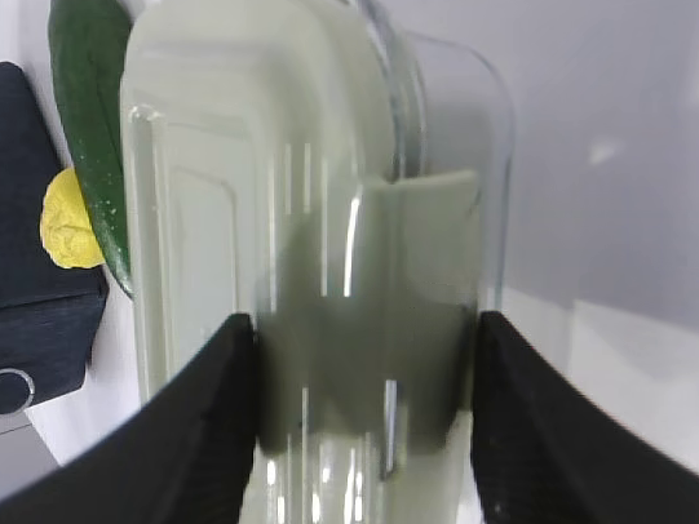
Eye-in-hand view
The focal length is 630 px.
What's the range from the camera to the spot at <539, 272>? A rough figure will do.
14cm
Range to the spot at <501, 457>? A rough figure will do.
10cm
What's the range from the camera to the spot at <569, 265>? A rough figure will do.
13cm
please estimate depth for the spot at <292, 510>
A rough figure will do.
11cm
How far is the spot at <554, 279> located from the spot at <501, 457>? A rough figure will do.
5cm
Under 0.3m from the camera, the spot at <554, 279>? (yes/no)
yes
